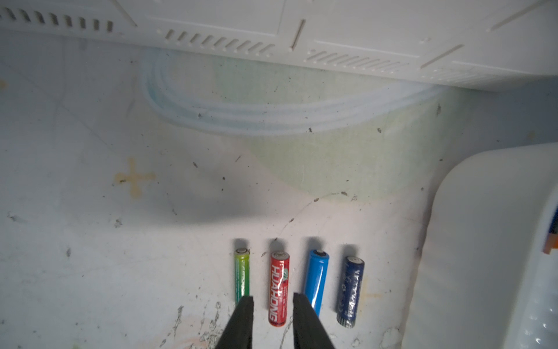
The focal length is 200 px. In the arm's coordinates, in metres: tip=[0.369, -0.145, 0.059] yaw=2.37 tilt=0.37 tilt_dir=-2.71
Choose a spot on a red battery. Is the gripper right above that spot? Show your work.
Red battery: at (278, 281)
Spot straight below the gripper: (264, 250)
Error right in the picture ≈ 0.008 m
Error up in the picture ≈ -0.015 m
Picture right, in the arm's axes = (cos(yaw), sin(yaw)) = (cos(2.37), sin(2.37)) = (-0.717, 0.697)
Picture up, in the arm's axes = (-sin(yaw), cos(yaw)) = (-0.697, -0.717)
Move = error right × picture right + error up × picture up = 0.008 × (-0.717, 0.697) + (-0.015) × (-0.697, -0.717) = (0.005, 0.016) m
Goal = tip + move = (0.369, -0.145) + (0.005, 0.016) = (0.374, -0.129) m
Distance to move = √(0.005² + 0.016²) = 0.017 m
Lined up (within 0.02 m)? 0.017 < 0.02, so yes
